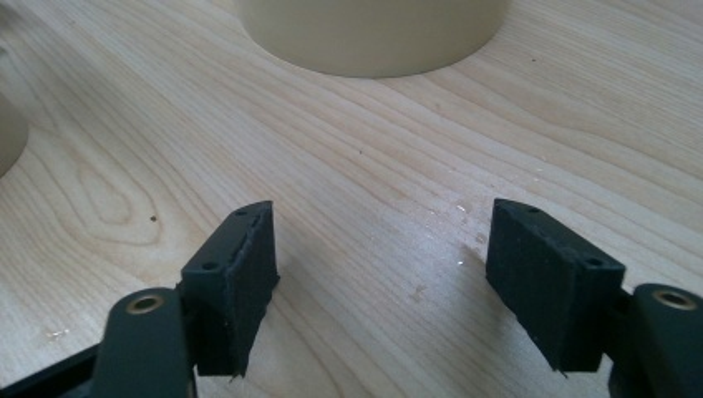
the point at 625,27 vs the point at 262,219 farther - the point at 625,27
the point at 249,38 observed depth - 6.4 inches
more distant of the point at 380,83 / the point at 327,360 - the point at 380,83
nearer of the point at 412,307 and the point at 27,78 - the point at 412,307
